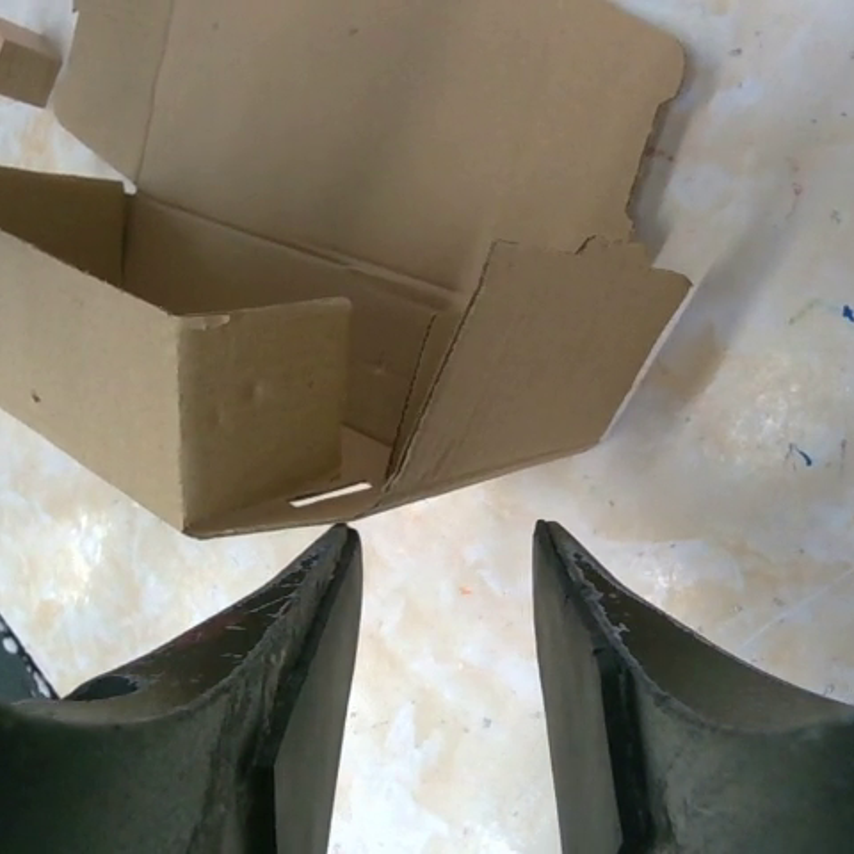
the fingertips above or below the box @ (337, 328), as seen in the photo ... below
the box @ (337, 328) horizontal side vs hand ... left
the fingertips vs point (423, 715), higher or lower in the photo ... higher
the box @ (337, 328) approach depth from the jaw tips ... 0.046 metres
